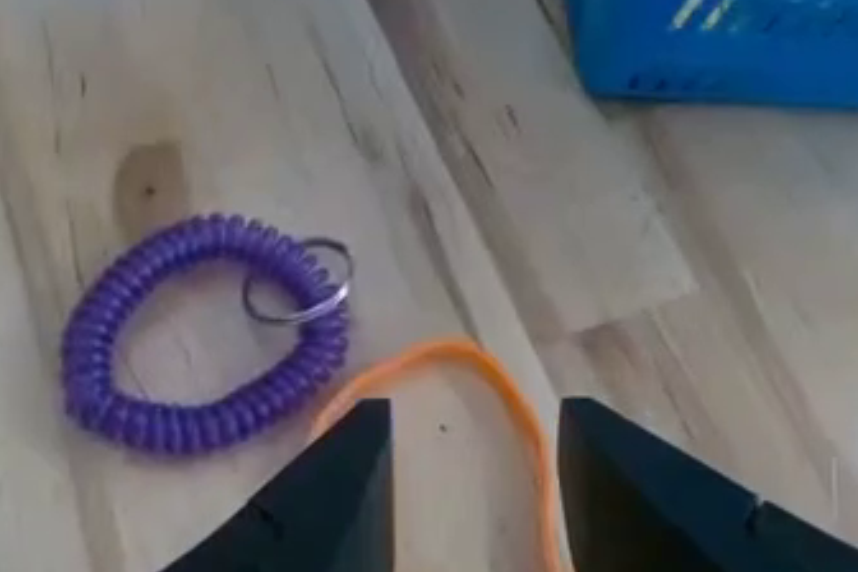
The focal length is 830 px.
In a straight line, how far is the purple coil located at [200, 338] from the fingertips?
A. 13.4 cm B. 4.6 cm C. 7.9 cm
C
